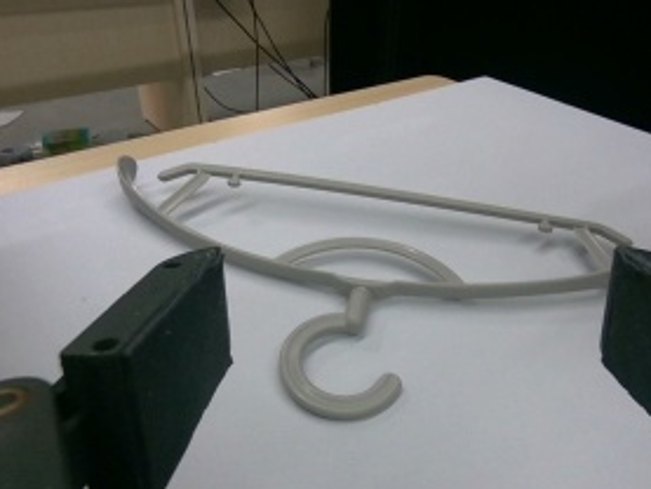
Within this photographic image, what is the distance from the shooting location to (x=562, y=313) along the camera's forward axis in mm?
296

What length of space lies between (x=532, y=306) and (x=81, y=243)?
29.8 cm

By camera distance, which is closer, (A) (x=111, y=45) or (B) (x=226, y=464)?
(B) (x=226, y=464)

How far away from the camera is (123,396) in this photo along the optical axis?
0.07 meters

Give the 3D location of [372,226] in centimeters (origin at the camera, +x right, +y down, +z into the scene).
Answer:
(3.6, -1.3, 37.3)

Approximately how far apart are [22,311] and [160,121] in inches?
74.60

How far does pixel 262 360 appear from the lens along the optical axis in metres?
0.27

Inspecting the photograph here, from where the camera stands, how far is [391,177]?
0.43 meters

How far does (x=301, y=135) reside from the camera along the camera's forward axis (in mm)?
509

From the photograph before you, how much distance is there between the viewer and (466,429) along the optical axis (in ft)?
0.76

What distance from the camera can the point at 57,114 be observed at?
228.9 cm

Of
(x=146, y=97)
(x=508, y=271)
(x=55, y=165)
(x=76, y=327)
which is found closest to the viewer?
(x=76, y=327)

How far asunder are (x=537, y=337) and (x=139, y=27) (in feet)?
5.33

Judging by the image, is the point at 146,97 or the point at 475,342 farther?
the point at 146,97

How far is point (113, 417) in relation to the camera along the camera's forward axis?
70 millimetres

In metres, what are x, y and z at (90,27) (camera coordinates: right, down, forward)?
(-0.670, -0.626, 1.516)

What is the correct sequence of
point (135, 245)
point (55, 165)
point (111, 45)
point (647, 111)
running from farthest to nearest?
1. point (111, 45)
2. point (647, 111)
3. point (55, 165)
4. point (135, 245)

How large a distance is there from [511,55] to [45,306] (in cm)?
119.0

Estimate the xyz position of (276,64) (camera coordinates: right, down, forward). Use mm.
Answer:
(-172, -646, 1843)

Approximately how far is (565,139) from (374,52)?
1153 mm

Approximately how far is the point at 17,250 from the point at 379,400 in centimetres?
26.1

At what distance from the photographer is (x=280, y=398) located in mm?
250
